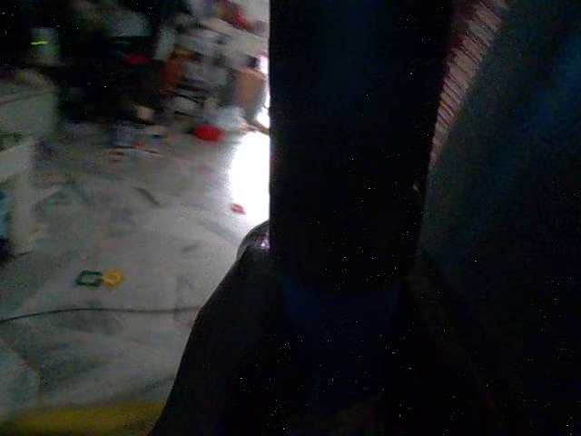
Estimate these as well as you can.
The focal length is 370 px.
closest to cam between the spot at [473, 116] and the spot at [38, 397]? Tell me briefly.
The closer one is the spot at [473, 116].

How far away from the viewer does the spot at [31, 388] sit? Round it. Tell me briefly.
The depth is 0.87 meters.

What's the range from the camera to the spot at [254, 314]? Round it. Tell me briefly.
Close to 0.06 meters.

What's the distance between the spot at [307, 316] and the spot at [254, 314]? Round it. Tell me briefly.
Somewhere around 0.01 meters.

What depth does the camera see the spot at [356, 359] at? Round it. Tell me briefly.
0.06 meters from the camera.

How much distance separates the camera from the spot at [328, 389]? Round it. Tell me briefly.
Somewhere near 0.07 meters.

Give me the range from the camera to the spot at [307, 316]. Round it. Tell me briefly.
I'd say 0.06 meters.

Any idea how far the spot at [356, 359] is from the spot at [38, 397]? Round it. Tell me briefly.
Roughly 1.07 meters.

